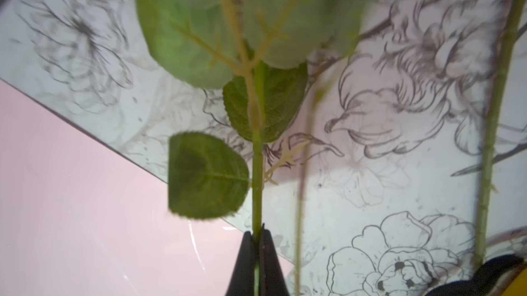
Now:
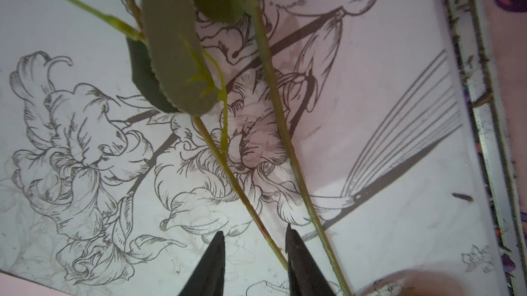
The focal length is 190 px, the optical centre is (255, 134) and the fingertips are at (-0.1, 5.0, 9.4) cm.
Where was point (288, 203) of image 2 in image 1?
[470, 126]
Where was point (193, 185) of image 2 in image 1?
[382, 85]
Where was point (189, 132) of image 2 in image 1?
[406, 21]
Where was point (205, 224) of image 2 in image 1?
[375, 133]
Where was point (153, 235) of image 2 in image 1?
[312, 136]
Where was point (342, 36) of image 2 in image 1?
out of view
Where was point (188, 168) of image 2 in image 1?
[386, 64]
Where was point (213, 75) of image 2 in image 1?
out of view
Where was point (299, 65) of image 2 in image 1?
out of view
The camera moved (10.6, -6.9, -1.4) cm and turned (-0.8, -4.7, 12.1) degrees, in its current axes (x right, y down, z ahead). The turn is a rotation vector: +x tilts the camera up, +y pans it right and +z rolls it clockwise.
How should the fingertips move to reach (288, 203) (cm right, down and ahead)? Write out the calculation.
In image 1: (470, 126)
Lens distortion: small
Corrected for the turn = (470, 126) rotated by (0.8, 4.7, -12.1) degrees = (502, 71)
Disparity in x = 502 - 288 = 214 px
Pixels from centre = 502 - 255 = 247 px
Depth = (focal length * move right - pixels from centre * move ahead) / disparity = (190 * 10.6 - 247 * (-1.4)) / 214 = (2014 - (-345.8)) / 214 = 2359.8 / 214 = 11.0 cm
Right of the camera ≈ 2.0 cm
Down from the camera ≈ 3.7 cm
From the fingertips = (right, down, depth) - fingertips = (2.0, 3.7, 11.0) - (-0.1, 5.0, 9.4) = (2.1, -1.3, 1.6) cm
Would closing now pinch that exact spot? no
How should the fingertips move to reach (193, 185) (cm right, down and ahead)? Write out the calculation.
In image 1: (382, 85)
Lens distortion: small
Corrected for the turn = (382, 85) rotated by (0.8, 4.7, -12.1) degrees = (392, 50)
Disparity in x = 392 - 193 = 199 px
Pixels from centre = 392 - 255 = 137 px
Depth = (focal length * move right - pixels from centre * move ahead) / disparity = (190 * 10.6 - 137 * (-1.4)) / 199 = (2014 - (-191.8)) / 199 = 2205.8 / 199 = 11.1 cm
Right of the camera ≈ -3.6 cm
Down from the camera ≈ 2.8 cm
From the fingertips = (right, down, depth) - fingertips = (-3.6, 2.8, 11.1) - (-0.1, 5.0, 9.4) = (-3.5, -2.2, 1.7) cm
Would closing now pinch that exact spot? no
